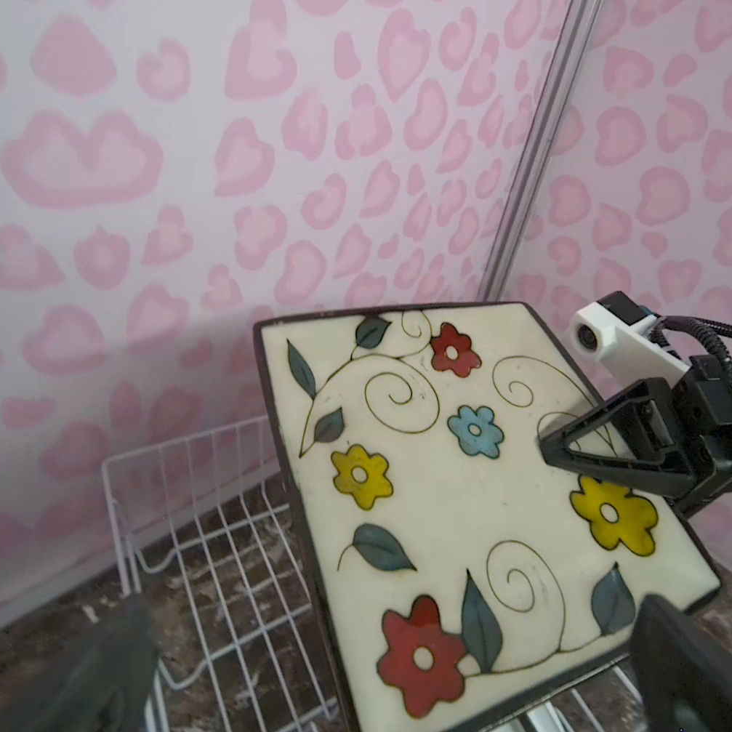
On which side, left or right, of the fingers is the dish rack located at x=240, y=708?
left

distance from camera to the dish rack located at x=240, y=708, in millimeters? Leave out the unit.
425

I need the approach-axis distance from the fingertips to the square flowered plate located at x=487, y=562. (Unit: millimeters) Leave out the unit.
106

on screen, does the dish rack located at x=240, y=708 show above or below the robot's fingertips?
below

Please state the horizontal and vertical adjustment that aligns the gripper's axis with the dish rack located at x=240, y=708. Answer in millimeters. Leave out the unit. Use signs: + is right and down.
-131, 370

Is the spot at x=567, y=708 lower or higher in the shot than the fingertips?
lower

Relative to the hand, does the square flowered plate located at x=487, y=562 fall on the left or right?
right

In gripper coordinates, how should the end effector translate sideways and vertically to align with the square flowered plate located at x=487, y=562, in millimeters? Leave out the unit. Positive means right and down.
47, 110

